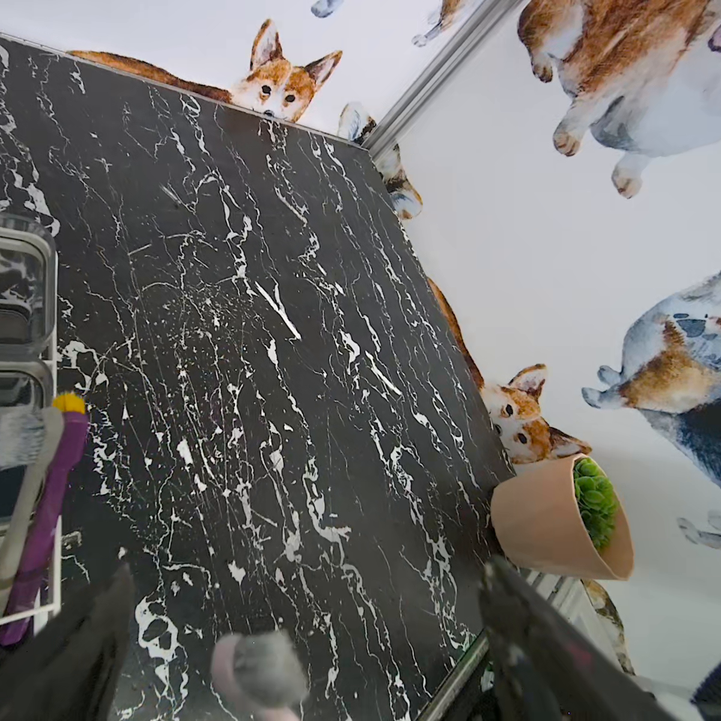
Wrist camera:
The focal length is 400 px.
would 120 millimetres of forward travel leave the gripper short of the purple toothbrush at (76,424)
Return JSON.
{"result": false}

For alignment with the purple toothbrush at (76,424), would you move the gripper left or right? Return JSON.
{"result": "left"}

